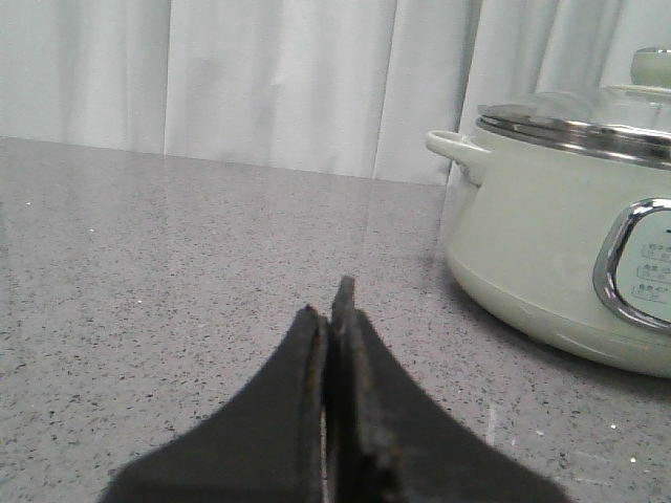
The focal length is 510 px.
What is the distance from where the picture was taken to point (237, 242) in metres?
0.470

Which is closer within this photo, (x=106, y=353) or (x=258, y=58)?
(x=106, y=353)

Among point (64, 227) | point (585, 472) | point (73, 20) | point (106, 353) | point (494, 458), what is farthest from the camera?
point (73, 20)

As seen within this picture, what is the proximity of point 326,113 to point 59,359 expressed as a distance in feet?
1.846

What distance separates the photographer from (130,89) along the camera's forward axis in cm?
74.7

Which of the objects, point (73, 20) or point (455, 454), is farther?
point (73, 20)

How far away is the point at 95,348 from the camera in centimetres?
28.9

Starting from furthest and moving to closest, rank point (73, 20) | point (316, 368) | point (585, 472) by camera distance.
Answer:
1. point (73, 20)
2. point (585, 472)
3. point (316, 368)

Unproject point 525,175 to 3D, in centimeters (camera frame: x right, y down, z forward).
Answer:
(11.6, -3.2, 31.7)

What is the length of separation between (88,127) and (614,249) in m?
0.731

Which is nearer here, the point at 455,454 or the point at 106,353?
the point at 455,454

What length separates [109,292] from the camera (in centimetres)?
35.4

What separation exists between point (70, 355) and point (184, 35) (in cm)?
55.7

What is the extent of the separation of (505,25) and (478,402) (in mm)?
596

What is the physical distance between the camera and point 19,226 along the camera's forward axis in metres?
0.454

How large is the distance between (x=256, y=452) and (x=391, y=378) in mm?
31

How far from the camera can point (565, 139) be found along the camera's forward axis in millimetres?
297

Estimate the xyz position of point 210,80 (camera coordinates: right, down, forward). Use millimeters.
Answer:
(-182, -214, 744)

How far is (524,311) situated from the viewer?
0.324 metres

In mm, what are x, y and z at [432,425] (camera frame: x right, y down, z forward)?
(13, 27, 71)

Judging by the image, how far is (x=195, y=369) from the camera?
0.279 metres

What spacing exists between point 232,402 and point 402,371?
3.1 centimetres

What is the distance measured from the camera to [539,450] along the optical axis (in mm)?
245
